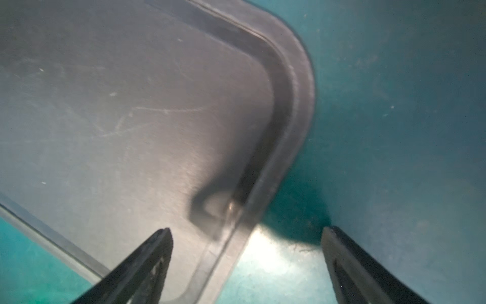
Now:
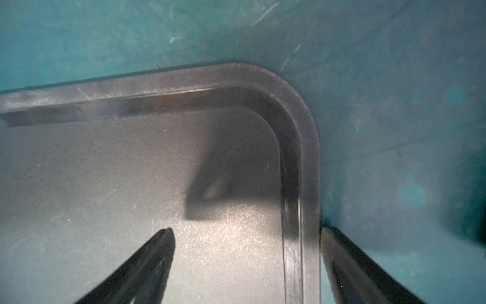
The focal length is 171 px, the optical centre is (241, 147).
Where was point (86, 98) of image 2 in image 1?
out of view
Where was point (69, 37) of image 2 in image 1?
out of view
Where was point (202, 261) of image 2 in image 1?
out of view
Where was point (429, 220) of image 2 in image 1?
out of view
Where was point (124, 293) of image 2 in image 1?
on the gripper
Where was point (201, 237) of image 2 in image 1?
out of view
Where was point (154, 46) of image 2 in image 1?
out of view
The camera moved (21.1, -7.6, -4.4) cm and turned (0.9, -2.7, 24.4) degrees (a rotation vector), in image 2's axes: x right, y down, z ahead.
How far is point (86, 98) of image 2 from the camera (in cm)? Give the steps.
In image 1: out of view, so can't triangulate
Depth ≈ 10.1 cm
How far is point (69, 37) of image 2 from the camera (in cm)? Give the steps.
In image 1: out of view, so can't triangulate
Depth ≈ 9.6 cm
